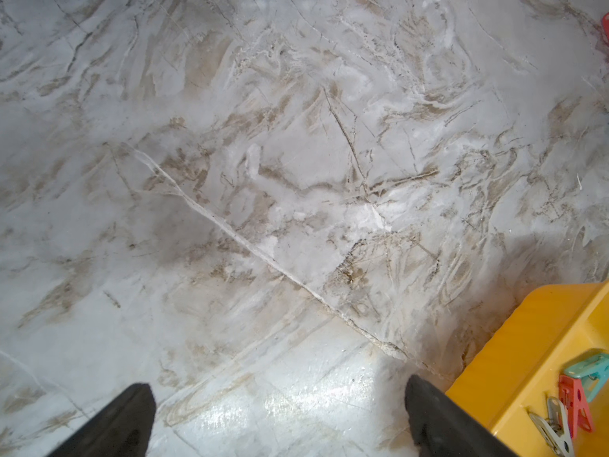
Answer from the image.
Lining up with the red clothespin at (573, 400) — what's the left/right and up/down move for the gripper? Round it.
Answer: Move the gripper 29 cm right and 15 cm down.
What's the range from the camera to the red clothespin at (573, 400)? Round it.
Answer: About 26 cm from the camera.
